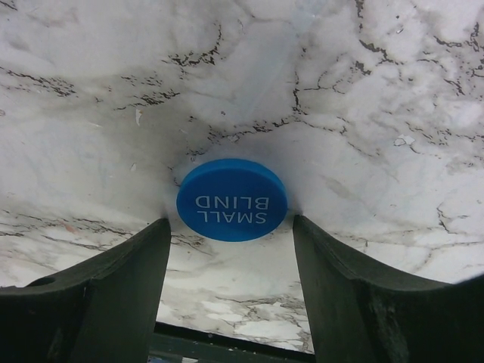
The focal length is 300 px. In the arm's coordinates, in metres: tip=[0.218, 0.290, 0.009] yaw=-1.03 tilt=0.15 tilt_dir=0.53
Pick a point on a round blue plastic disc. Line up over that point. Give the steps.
Round blue plastic disc: pixel (231, 200)
Spot straight below the gripper: (231, 222)
Offset right in the image ≈ 0.001 m
Offset up in the image ≈ 0.021 m
Image right, in the arm's axes = (cos(yaw), sin(yaw)) = (cos(-1.03), sin(-1.03)) = (0.515, -0.857)
Image up, in the arm's axes = (-sin(yaw), cos(yaw)) = (0.857, 0.515)
Move = offset right · image right + offset up · image up = 0.001 · (0.515, -0.857) + 0.021 · (0.857, 0.515) = (0.019, 0.010) m
New position = tip + move = (0.218, 0.290) + (0.019, 0.010) = (0.237, 0.300) m
Length of the move = √(0.019² + 0.010²) = 0.021 m
Already lined up (within 0.02 m)? 0.021 ≥ 0.02, so no
